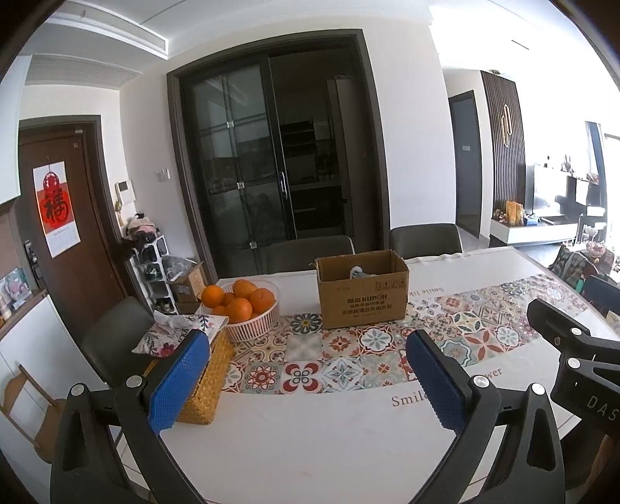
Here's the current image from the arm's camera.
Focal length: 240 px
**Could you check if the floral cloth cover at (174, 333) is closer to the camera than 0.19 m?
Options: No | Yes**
No

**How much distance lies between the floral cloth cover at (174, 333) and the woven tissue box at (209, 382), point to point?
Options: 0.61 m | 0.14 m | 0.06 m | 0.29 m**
0.14 m

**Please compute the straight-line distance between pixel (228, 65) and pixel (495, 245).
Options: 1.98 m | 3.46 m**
3.46 m

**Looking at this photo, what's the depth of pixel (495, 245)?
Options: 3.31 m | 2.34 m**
2.34 m

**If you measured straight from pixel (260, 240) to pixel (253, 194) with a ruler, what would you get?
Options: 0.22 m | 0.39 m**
0.39 m

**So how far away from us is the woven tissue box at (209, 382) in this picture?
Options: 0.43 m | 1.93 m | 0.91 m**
0.43 m

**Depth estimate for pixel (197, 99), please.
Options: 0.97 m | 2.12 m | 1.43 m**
1.43 m

